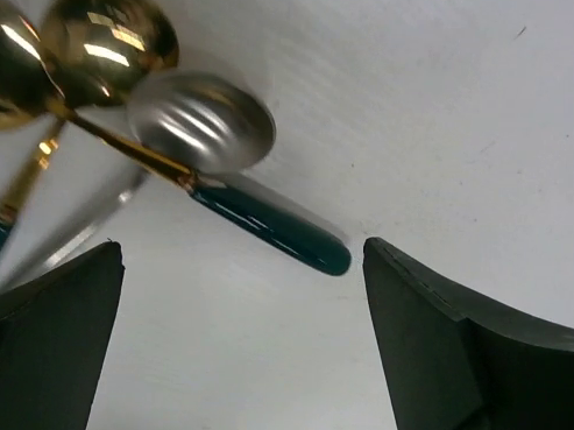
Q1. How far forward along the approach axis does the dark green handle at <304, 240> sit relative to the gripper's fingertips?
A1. ~0.027 m.

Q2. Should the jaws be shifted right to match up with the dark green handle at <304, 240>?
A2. Yes.

